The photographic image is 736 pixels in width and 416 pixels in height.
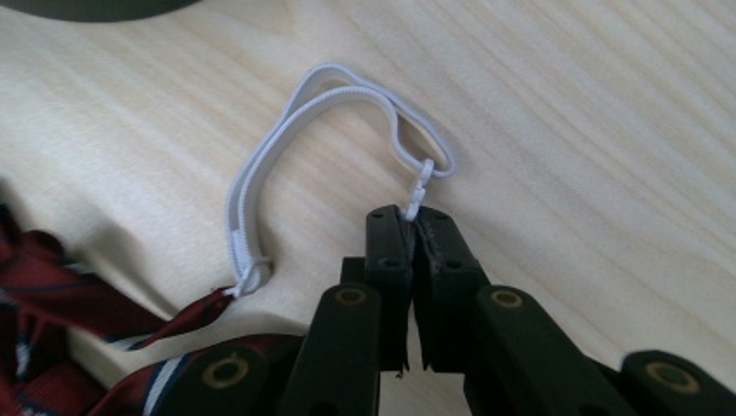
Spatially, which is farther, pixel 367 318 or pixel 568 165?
pixel 568 165

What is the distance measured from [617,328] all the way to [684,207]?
0.04 meters

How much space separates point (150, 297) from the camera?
0.11m

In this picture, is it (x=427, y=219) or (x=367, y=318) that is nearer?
(x=367, y=318)

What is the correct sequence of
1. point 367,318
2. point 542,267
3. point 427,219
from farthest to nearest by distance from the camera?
point 542,267, point 427,219, point 367,318

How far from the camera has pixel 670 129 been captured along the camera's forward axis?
0.12 metres

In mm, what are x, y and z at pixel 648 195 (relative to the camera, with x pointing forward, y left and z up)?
(116, -87, 4)

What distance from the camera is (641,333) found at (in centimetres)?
11.9

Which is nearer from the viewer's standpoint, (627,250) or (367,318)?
(367,318)

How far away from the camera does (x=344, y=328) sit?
2.44 inches

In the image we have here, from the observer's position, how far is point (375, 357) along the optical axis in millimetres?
56

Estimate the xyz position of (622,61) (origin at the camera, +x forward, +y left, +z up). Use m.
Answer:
(0.113, -0.077, 0.044)

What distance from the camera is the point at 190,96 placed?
0.358ft

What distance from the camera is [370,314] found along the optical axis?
65 mm

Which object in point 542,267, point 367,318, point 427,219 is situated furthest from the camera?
point 542,267

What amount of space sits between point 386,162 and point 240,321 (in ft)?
0.21

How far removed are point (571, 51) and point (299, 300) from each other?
11.1 cm

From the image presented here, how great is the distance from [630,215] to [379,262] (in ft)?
0.29

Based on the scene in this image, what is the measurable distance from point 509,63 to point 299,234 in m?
0.08

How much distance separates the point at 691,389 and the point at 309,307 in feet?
0.29

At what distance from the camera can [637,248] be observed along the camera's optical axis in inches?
4.61

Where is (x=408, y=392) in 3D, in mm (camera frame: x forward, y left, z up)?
(117, -13, -57)

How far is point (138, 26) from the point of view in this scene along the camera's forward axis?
0.11 meters
